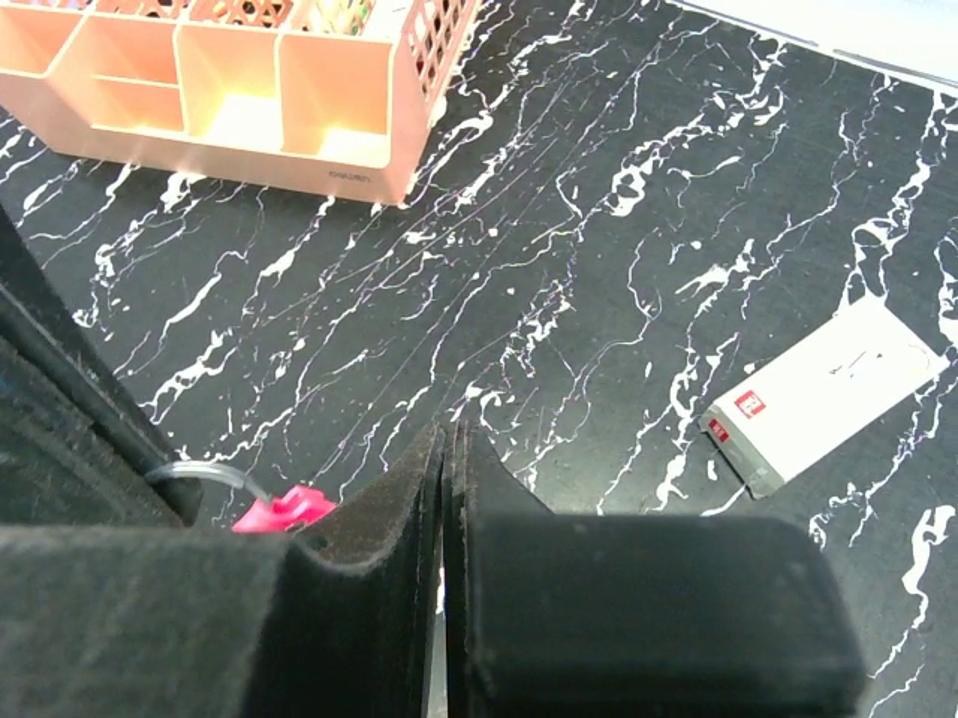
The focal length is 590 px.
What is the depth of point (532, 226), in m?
0.41
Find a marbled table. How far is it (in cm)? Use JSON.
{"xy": [599, 193], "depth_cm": 41.1}
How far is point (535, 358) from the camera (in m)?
0.37
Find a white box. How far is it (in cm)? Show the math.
Pixel: (824, 392)
Endpoints: (727, 460), (907, 328)
Size in the image = sqrt((907 - 727)**2 + (460 - 328)**2) = 223 px
True size ~ 11.8 cm
Distance from the camera = focal length * true size / size in the image = 590 * 11.8 / 223 = 31.2 cm
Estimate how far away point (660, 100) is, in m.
0.44
